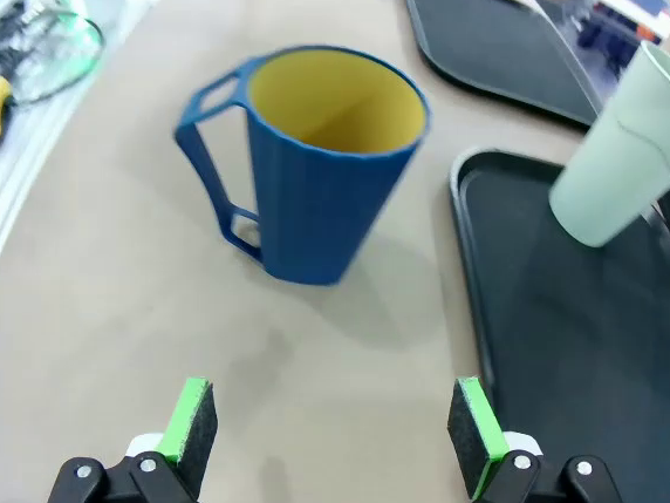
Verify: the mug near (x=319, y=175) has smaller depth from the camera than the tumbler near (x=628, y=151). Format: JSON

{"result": true}

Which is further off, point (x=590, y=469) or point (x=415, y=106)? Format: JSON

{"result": "point (x=415, y=106)"}

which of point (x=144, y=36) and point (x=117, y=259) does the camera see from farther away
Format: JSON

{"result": "point (x=144, y=36)"}

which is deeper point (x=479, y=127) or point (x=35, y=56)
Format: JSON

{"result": "point (x=35, y=56)"}

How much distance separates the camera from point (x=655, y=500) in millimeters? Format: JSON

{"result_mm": 199}

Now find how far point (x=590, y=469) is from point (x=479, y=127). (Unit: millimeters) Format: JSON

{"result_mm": 346}

